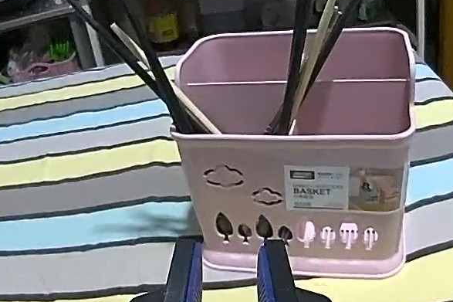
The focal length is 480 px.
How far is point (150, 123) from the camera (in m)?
0.533
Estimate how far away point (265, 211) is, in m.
0.298
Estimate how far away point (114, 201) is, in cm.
41.8
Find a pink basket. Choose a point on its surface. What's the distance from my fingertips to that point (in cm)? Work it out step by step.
Where the fingertips would meet: at (228, 266), depth ≈ 12.9 cm
Pink basket: at (299, 182), depth ≈ 27.8 cm
Ahead = object depth − fingertip depth = 27.8 − 12.9 = 14.9 cm
Right of the fingertips ≈ 4.3 cm
Down from the fingertips ≈ -0.8 cm
Total distance = √(ahead² + right² + down²) = √(14.9² + 4.3² + (-0.8)²) = 15.5 cm
